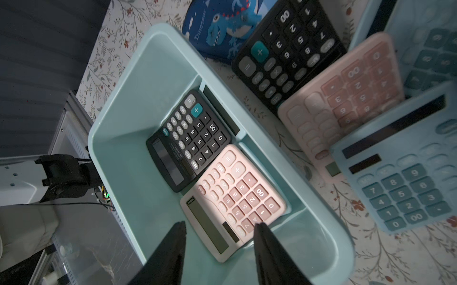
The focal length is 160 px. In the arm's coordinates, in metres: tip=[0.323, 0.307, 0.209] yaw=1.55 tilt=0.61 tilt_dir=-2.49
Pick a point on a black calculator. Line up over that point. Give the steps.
Black calculator: pixel (189, 140)
Going straight down, the gripper lands at: (264, 177)
Gap right in the picture ≈ -0.132 m
Gap up in the picture ≈ 0.048 m
Picture right, in the arm's axes = (cos(yaw), sin(yaw)) = (cos(1.55), sin(1.55)) = (0.021, 1.000)
Picture up, in the arm's axes = (-sin(yaw), cos(yaw)) = (-1.000, 0.021)
Move = gap right × picture right + gap up × picture up = -0.132 × (0.021, 1.000) + 0.048 × (-1.000, 0.021) = (-0.051, -0.131) m
Goal = tip + move = (0.323, 0.307) + (-0.051, -0.131) = (0.272, 0.176) m
Length of the move = √((-0.051)² + (-0.131)²) = 0.141 m
Lined up before the move (within 0.02 m)? 0.141 ≥ 0.02, so no
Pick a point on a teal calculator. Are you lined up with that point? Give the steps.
Teal calculator: pixel (395, 158)
Going straight down, the gripper lands at: (264, 177)
Gap right in the picture ≈ 0.147 m
Gap up in the picture ≈ 0.032 m
Picture right, in the arm's axes = (cos(yaw), sin(yaw)) = (cos(1.55), sin(1.55)) = (0.021, 1.000)
Picture up, in the arm's axes = (-sin(yaw), cos(yaw)) = (-1.000, 0.021)
Move = gap right × picture right + gap up × picture up = 0.147 × (0.021, 1.000) + 0.032 × (-1.000, 0.021) = (-0.029, 0.148) m
Goal = tip + move = (0.323, 0.307) + (-0.029, 0.148) = (0.294, 0.455) m
Length of the move = √((-0.029)² + 0.148²) = 0.151 m
Lined up (within 0.02 m)? 0.151 ≥ 0.02, so no
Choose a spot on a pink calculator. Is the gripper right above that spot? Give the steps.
Pink calculator: pixel (357, 88)
Going straight down, the gripper lands at: (264, 177)
Gap right in the picture ≈ 0.102 m
Gap up in the picture ≈ 0.103 m
Picture right, in the arm's axes = (cos(yaw), sin(yaw)) = (cos(1.55), sin(1.55)) = (0.021, 1.000)
Picture up, in the arm's axes = (-sin(yaw), cos(yaw)) = (-1.000, 0.021)
Move = gap right × picture right + gap up × picture up = 0.102 × (0.021, 1.000) + 0.103 × (-1.000, 0.021) = (-0.101, 0.104) m
Goal = tip + move = (0.323, 0.307) + (-0.101, 0.104) = (0.222, 0.411) m
Length of the move = √((-0.101)² + 0.104²) = 0.145 m
Lined up (within 0.02 m)? 0.145 ≥ 0.02, so no
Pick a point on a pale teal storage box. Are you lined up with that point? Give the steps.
Pale teal storage box: pixel (167, 68)
Going straight down, the gripper lands at: (264, 177)
Gap right in the picture ≈ -0.128 m
Gap up in the picture ≈ 0.146 m
Picture right, in the arm's axes = (cos(yaw), sin(yaw)) = (cos(1.55), sin(1.55)) = (0.021, 1.000)
Picture up, in the arm's axes = (-sin(yaw), cos(yaw)) = (-1.000, 0.021)
Move = gap right × picture right + gap up × picture up = -0.128 × (0.021, 1.000) + 0.146 × (-1.000, 0.021) = (-0.149, -0.125) m
Goal = tip + move = (0.323, 0.307) + (-0.149, -0.125) = (0.174, 0.182) m
Length of the move = √((-0.149)² + (-0.125)²) = 0.194 m
Lined up (within 0.02 m)? 0.194 ≥ 0.02, so no
